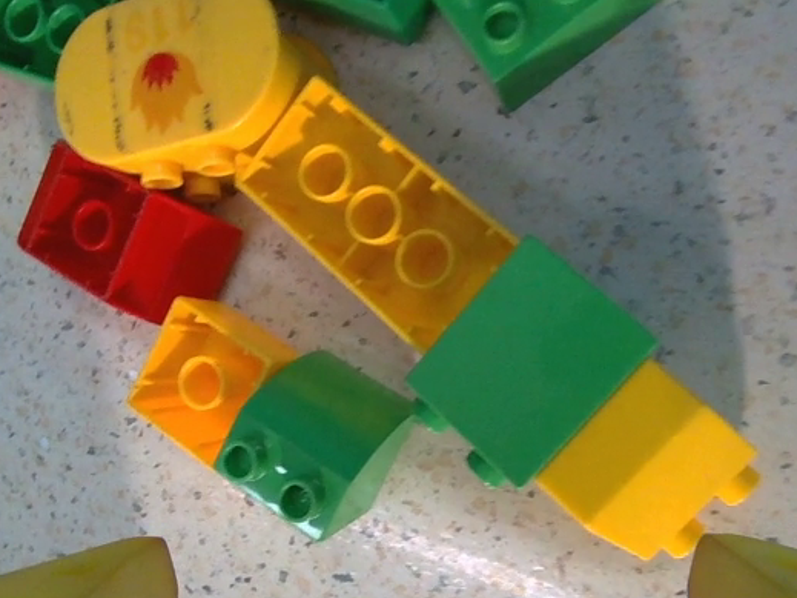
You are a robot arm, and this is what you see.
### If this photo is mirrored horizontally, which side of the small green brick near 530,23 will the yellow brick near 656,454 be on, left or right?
left

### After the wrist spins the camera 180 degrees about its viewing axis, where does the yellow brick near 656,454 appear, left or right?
left

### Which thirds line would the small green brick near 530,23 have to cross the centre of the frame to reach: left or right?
left

